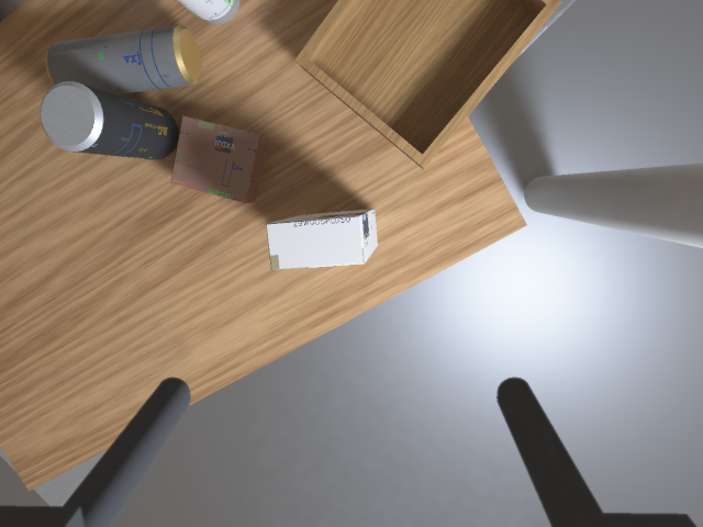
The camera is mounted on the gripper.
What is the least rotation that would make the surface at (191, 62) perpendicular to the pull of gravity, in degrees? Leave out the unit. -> 90
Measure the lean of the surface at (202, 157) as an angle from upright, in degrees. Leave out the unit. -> 90
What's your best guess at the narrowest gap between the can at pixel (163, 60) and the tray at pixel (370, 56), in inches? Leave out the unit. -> 4
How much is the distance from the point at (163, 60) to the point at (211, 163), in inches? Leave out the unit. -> 4
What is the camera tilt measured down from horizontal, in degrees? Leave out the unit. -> 79
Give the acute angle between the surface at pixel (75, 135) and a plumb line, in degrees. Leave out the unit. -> 90
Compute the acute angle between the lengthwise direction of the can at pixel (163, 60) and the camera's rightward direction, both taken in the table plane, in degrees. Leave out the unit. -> 5
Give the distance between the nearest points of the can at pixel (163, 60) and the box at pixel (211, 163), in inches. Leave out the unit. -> 1
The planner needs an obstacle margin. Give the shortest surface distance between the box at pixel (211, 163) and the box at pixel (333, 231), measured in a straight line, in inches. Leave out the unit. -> 2
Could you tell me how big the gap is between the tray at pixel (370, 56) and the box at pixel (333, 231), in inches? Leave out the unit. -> 2
